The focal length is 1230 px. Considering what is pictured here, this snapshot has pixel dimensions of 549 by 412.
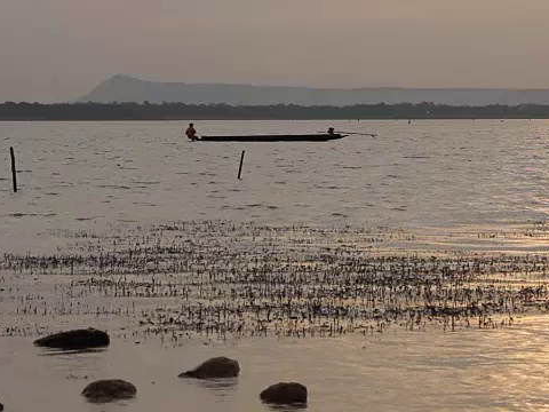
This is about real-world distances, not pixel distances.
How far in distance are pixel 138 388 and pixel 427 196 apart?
44849mm

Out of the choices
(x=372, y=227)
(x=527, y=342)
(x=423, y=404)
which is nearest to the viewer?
(x=423, y=404)

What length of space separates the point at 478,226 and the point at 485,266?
1359 cm

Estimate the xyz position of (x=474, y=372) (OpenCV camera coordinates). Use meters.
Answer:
(2.95, 2.46, 18.17)

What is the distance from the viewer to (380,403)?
653 inches

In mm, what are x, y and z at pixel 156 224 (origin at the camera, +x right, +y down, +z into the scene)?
(-4179, 666, 43518)

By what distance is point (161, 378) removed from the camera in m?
17.9

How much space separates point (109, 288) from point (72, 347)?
6.09 m

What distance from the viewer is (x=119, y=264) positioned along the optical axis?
30091 mm

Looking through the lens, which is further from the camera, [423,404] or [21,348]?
[21,348]

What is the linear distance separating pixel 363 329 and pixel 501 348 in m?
2.64

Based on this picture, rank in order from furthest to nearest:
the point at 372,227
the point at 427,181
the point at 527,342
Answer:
the point at 427,181, the point at 372,227, the point at 527,342

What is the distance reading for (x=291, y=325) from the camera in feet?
70.4

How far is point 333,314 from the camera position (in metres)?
22.3

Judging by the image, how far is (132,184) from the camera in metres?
74.9

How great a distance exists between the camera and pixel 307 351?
19542mm

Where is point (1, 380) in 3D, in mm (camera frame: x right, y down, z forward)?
(-3974, 2541, 17983)

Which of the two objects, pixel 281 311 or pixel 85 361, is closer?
pixel 85 361

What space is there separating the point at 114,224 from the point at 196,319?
73.3ft

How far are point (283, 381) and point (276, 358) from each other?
4.51 ft

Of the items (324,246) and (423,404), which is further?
(324,246)

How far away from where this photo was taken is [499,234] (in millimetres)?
38674

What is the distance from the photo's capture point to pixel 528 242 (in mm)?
35670
